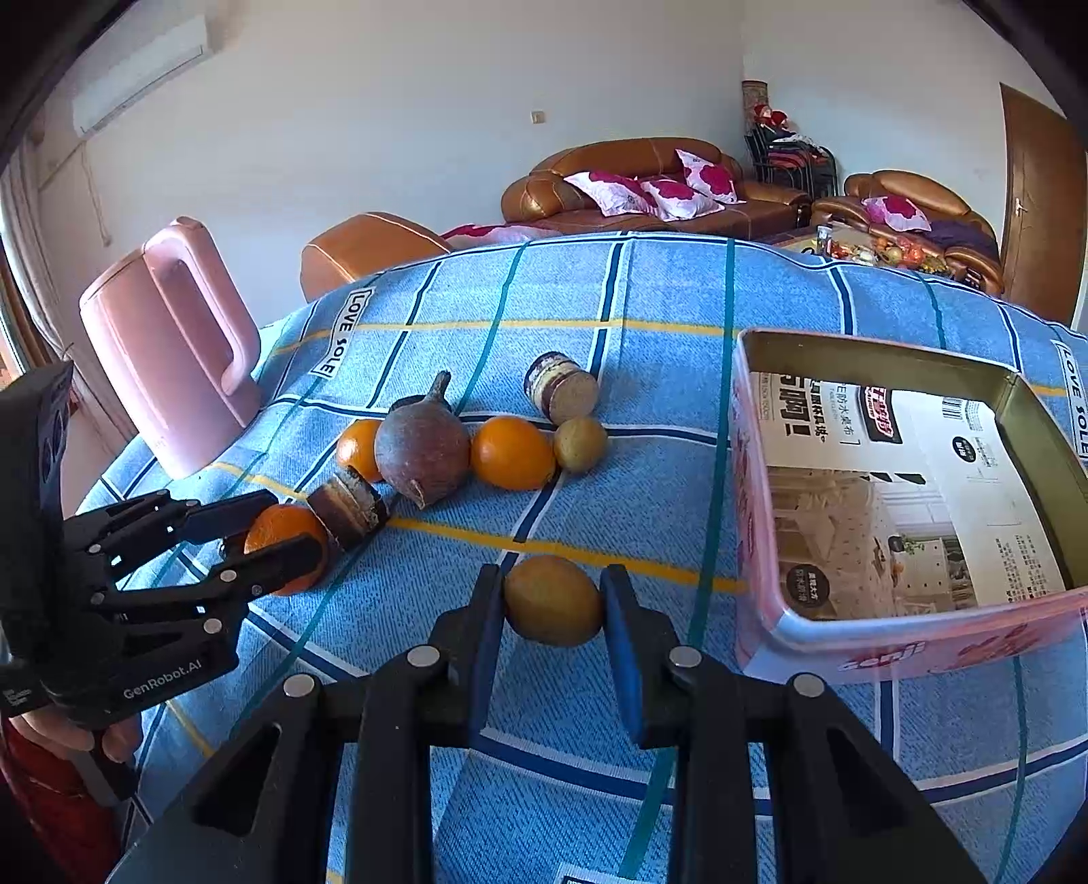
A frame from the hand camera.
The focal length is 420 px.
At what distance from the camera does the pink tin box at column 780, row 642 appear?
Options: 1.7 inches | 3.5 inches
3.5 inches
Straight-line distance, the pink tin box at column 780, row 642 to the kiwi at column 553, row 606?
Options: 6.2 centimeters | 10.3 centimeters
6.2 centimeters
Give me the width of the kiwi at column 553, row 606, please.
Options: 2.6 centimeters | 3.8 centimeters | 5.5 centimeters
2.6 centimeters
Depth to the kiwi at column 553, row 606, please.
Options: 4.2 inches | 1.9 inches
4.2 inches
